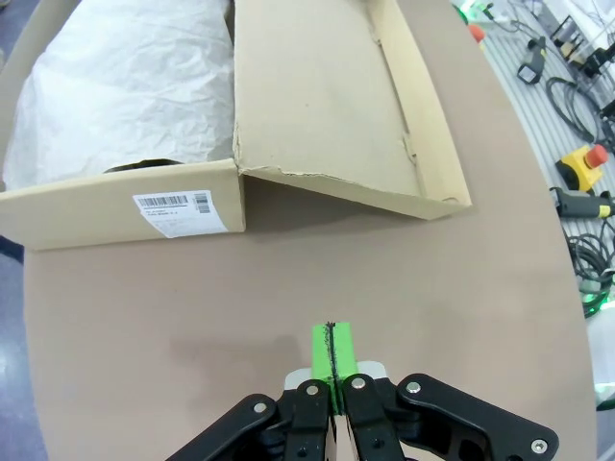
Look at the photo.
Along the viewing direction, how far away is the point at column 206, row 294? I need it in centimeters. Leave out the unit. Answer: 27.5
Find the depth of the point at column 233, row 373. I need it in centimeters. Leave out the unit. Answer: 26.2
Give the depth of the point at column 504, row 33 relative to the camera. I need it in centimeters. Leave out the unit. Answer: 65.1
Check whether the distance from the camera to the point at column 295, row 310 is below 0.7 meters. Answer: yes
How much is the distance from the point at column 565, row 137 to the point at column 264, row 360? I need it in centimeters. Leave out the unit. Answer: 74.5
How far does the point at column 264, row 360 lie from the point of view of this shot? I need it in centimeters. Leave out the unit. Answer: 26.9
